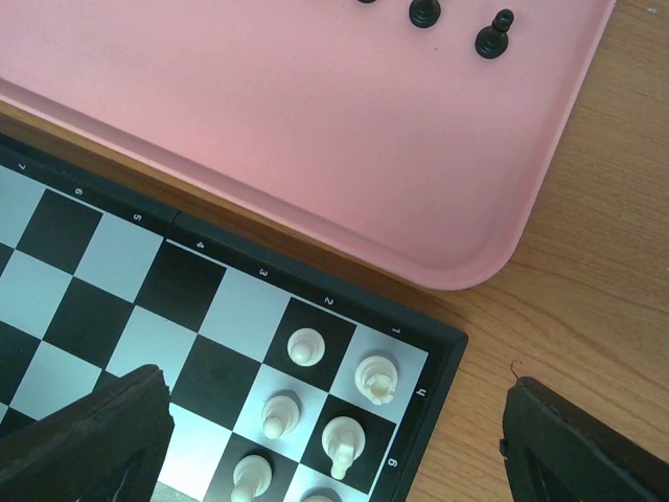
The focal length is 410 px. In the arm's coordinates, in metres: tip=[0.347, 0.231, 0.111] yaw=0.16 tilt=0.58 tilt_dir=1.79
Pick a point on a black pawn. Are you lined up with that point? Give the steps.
Black pawn: at (491, 44)
Where the gripper would land: (347, 353)
Offset right in the image ≈ 0.069 m
Offset up in the image ≈ 0.147 m
Image right, in the arm's axes = (cos(yaw), sin(yaw)) = (cos(0.16), sin(0.16)) = (0.987, 0.159)
Image up, in the arm's axes = (-sin(yaw), cos(yaw)) = (-0.159, 0.987)
Move = offset right · image right + offset up · image up = 0.069 · (0.987, 0.159) + 0.147 · (-0.159, 0.987) = (0.045, 0.156) m
Goal = tip + move = (0.347, 0.231) + (0.045, 0.156) = (0.392, 0.387) m
Length of the move = √(0.045² + 0.156²) = 0.162 m
Lined up (within 0.02 m)? 0.162 ≥ 0.02, so no
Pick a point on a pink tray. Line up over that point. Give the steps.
Pink tray: at (359, 126)
Where the gripper would land: (347, 353)
Offset right in the image ≈ 0.004 m
Offset up in the image ≈ 0.109 m
Image right, in the arm's axes = (cos(yaw), sin(yaw)) = (cos(0.16), sin(0.16)) = (0.987, 0.159)
Image up, in the arm's axes = (-sin(yaw), cos(yaw)) = (-0.159, 0.987)
Move = offset right · image right + offset up · image up = 0.004 · (0.987, 0.159) + 0.109 · (-0.159, 0.987) = (-0.013, 0.108) m
Goal = tip + move = (0.347, 0.231) + (-0.013, 0.108) = (0.334, 0.339) m
Length of the move = √((-0.013)² + 0.108²) = 0.109 m
Lined up to begin with (within 0.02 m)? 0.109 ≥ 0.02, so no
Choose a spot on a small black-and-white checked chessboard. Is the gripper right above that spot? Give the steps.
Small black-and-white checked chessboard: at (119, 282)
Where the gripper would land: (347, 353)
Offset right in the image ≈ -0.104 m
Offset up in the image ≈ 0.030 m
Image right, in the arm's axes = (cos(yaw), sin(yaw)) = (cos(0.16), sin(0.16)) = (0.987, 0.159)
Image up, in the arm's axes = (-sin(yaw), cos(yaw)) = (-0.159, 0.987)
Move = offset right · image right + offset up · image up = -0.104 · (0.987, 0.159) + 0.030 · (-0.159, 0.987) = (-0.107, 0.013) m
Goal = tip + move = (0.347, 0.231) + (-0.107, 0.013) = (0.240, 0.244) m
Length of the move = √((-0.107)² + 0.013²) = 0.108 m
Lined up (within 0.02 m)? 0.108 ≥ 0.02, so no
